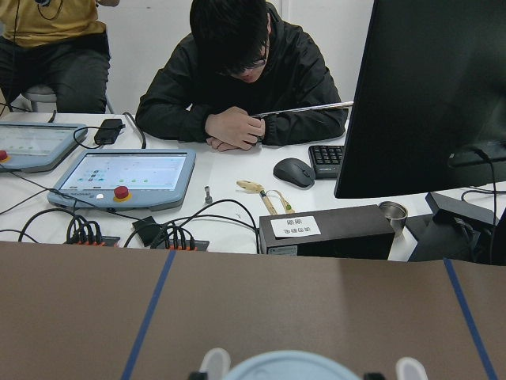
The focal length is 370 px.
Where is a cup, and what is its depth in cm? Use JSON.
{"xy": [394, 211], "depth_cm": 71.0}
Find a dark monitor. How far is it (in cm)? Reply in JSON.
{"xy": [429, 104], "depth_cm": 50.4}
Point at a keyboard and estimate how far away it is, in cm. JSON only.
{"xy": [326, 157], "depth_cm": 92.3}
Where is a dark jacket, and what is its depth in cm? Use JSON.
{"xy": [296, 79], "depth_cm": 106.4}
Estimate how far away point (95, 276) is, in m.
0.512
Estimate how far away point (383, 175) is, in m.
0.576
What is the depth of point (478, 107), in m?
0.520
